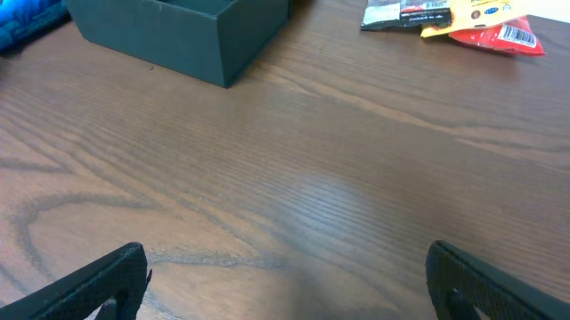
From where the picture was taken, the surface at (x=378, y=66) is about 13.9 in away.
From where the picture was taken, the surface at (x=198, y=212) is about 8.8 in away.
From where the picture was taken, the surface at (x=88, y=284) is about 2.8 in away.
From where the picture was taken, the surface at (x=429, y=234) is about 8.8 in away.
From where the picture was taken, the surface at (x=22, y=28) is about 13.2 in away.
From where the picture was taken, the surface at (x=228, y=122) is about 11.2 in away.
